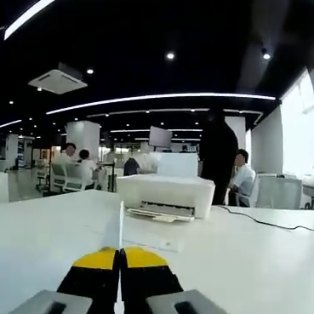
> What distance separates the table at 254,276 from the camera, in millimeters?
278 mm
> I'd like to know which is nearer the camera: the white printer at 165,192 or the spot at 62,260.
The spot at 62,260
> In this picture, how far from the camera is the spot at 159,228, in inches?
22.8 in
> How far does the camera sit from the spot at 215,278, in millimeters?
287 mm
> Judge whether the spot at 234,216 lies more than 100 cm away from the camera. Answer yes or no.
No
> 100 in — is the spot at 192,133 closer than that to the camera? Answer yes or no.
No
